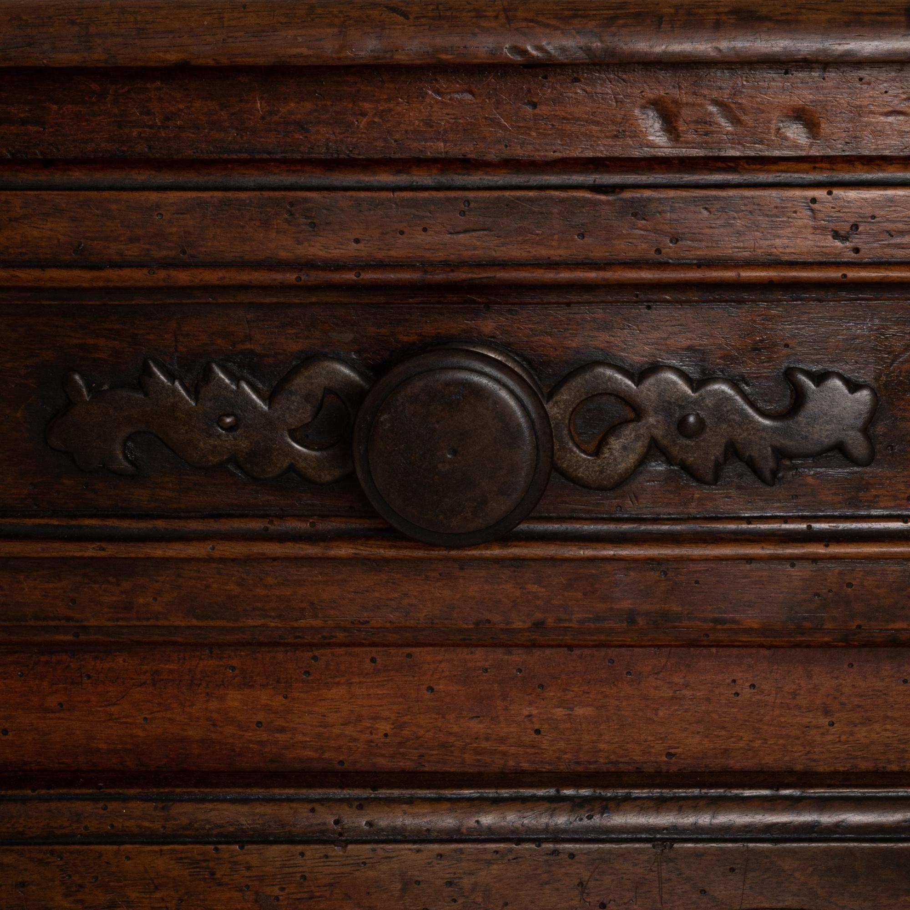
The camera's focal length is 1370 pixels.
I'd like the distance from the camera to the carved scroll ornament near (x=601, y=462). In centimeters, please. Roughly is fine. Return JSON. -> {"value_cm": 28}
